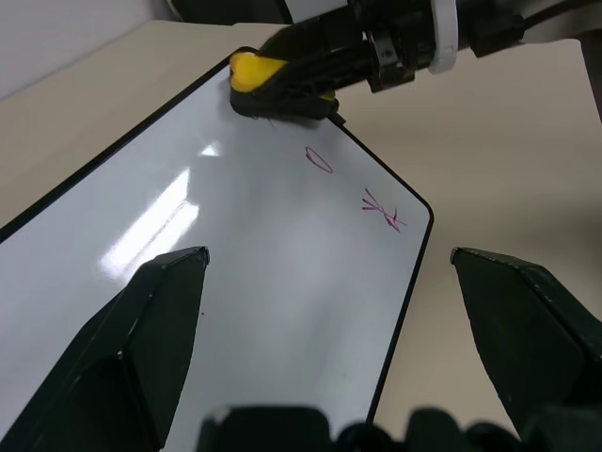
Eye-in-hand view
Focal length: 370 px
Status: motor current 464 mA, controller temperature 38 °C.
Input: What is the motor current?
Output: 464 mA
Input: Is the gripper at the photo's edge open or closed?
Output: It's open
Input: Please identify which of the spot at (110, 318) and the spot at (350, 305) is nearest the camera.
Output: The spot at (110, 318).
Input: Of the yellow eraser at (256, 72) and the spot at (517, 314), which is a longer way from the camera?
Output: The yellow eraser at (256, 72).
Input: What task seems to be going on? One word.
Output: Erasing
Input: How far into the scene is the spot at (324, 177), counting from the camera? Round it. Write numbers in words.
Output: Twenty-three centimetres.
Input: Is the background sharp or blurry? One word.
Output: Blurry
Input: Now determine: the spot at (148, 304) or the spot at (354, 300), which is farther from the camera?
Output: The spot at (354, 300).
